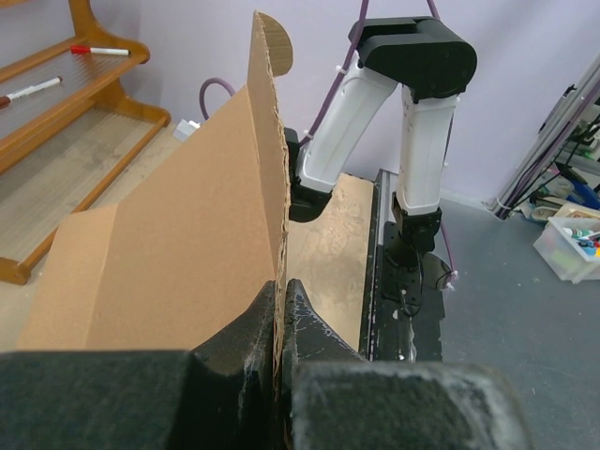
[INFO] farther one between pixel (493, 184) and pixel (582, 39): Pixel (493, 184).
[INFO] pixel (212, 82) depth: 81.1 cm.
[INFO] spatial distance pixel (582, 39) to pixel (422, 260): 49.4 cm.
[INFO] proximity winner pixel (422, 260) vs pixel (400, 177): Pixel (400, 177).
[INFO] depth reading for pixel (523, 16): 64.8 cm.
